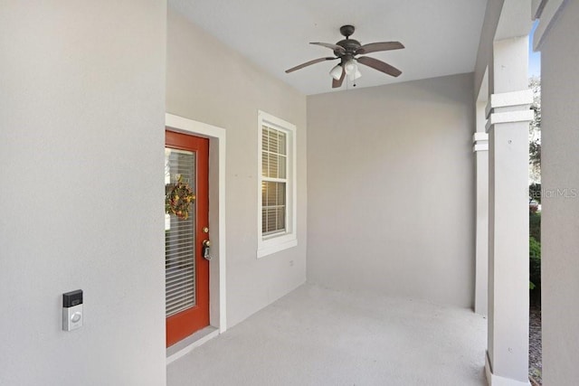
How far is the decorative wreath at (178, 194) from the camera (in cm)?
278.3
